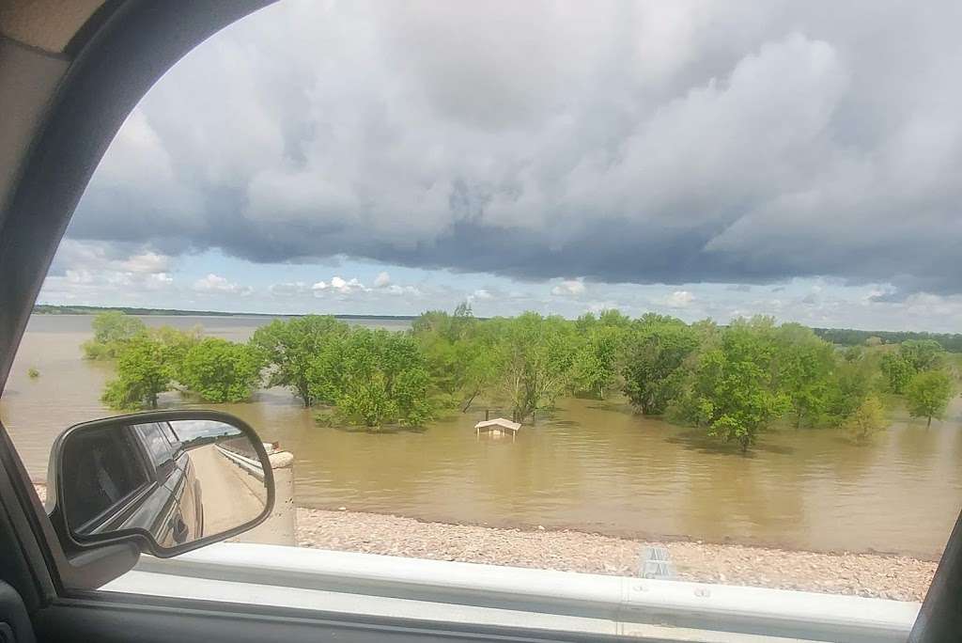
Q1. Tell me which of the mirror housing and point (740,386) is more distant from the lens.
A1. point (740,386)

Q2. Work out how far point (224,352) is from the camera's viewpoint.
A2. ~1.29m

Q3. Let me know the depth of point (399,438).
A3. ~1.33m

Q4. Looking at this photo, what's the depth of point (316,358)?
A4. ~1.30m

